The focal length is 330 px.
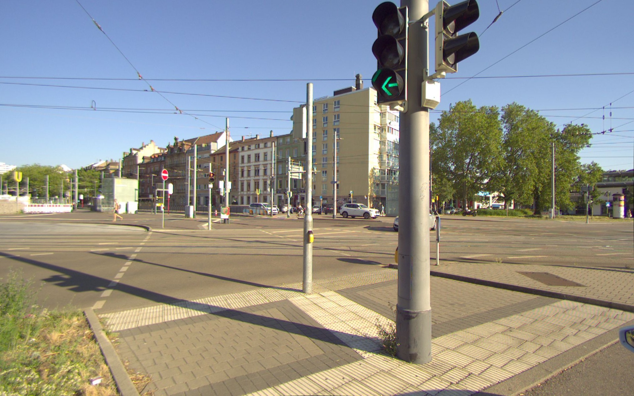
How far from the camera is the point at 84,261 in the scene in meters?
7.90

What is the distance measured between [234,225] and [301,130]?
52.3 ft

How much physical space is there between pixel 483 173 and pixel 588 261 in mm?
56453

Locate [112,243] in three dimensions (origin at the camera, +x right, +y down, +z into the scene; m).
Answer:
(-7.00, 1.41, 10.99)

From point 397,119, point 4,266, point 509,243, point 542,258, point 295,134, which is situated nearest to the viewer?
point 397,119

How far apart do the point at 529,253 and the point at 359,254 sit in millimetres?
5323

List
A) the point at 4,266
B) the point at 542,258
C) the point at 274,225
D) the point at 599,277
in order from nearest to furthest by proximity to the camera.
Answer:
the point at 599,277, the point at 4,266, the point at 542,258, the point at 274,225

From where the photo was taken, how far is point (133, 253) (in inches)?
364

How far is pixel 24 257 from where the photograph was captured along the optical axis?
8.42 metres

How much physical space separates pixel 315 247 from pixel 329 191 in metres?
55.4

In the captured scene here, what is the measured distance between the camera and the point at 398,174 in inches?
122

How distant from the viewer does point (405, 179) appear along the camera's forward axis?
305 centimetres

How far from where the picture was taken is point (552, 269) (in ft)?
23.0

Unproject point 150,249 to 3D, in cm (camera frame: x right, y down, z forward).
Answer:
(-513, 144, 985)

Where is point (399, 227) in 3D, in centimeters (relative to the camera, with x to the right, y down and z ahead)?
(74, 24, 304)

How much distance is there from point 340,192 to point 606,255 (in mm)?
54945

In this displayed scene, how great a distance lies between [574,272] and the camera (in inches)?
262

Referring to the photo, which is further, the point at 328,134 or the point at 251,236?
the point at 328,134

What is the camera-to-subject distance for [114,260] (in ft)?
26.5

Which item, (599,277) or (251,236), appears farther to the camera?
(251,236)

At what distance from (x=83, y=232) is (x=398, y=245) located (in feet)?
53.8

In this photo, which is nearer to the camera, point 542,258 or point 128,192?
point 542,258

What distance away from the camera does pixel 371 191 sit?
206 ft
